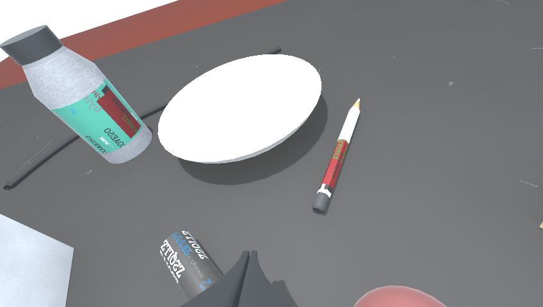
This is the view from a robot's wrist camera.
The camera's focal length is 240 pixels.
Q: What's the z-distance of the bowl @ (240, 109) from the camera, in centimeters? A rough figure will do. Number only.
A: 22
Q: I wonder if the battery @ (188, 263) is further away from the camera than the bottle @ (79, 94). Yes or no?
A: no
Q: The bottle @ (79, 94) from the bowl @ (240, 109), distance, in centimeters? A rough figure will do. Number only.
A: 12
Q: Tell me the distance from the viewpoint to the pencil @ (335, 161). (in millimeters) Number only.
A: 153
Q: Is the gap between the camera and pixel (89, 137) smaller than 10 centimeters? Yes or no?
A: no
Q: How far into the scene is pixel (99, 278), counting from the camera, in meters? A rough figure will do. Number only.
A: 0.15
